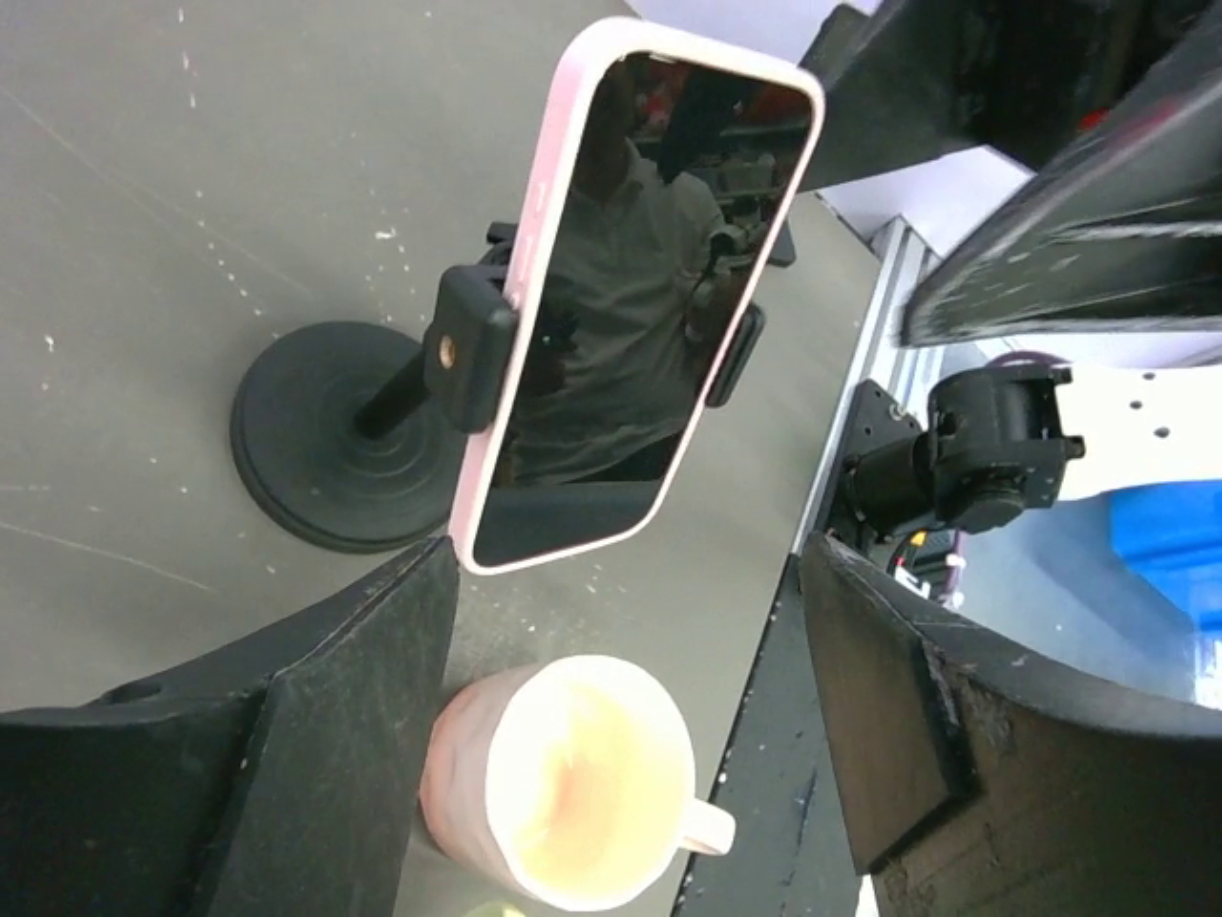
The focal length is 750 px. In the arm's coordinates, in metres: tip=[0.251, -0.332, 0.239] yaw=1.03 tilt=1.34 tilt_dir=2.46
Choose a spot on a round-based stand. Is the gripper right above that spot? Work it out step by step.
Round-based stand: at (350, 491)
Going straight down, the gripper lands at: (364, 685)
Gap right in the picture ~ -0.021 m
Gap up in the picture ~ 0.080 m
Picture right, in the arm's axes = (cos(yaw), sin(yaw)) = (cos(1.03), sin(1.03)) = (0.515, 0.857)
Picture up, in the arm's axes = (-sin(yaw), cos(yaw)) = (-0.857, 0.515)
Move = gap right * picture right + gap up * picture up = -0.021 * (0.515, 0.857) + 0.080 * (-0.857, 0.515) = (-0.079, 0.023) m
Target = tip + move = (0.251, -0.332) + (-0.079, 0.023) = (0.172, -0.309) m
Length of the move = sqrt((-0.079)**2 + 0.023**2) = 0.082 m
Lined up (within 0.02 m)? 0.082 >= 0.02, so no
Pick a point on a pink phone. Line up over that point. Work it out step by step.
Pink phone: at (676, 134)
Going straight down, the gripper lands at: (364, 685)
Gap right in the picture ~ -0.005 m, after correcting for the viewing angle (in raw pixels, the point is right of the landing spot)
Gap up in the picture ~ 0.084 m
Picture right, in the arm's axes = (cos(yaw), sin(yaw)) = (cos(1.03), sin(1.03)) = (0.515, 0.857)
Picture up, in the arm's axes = (-sin(yaw), cos(yaw)) = (-0.857, 0.515)
Move = gap right * picture right + gap up * picture up = -0.005 * (0.515, 0.857) + 0.084 * (-0.857, 0.515) = (-0.075, 0.039) m
Target = tip + move = (0.251, -0.332) + (-0.075, 0.039) = (0.176, -0.293) m
Length of the move = sqrt((-0.075)**2 + 0.039**2) = 0.085 m
Lined up to begin with (within 0.02 m)? 0.085 >= 0.02, so no
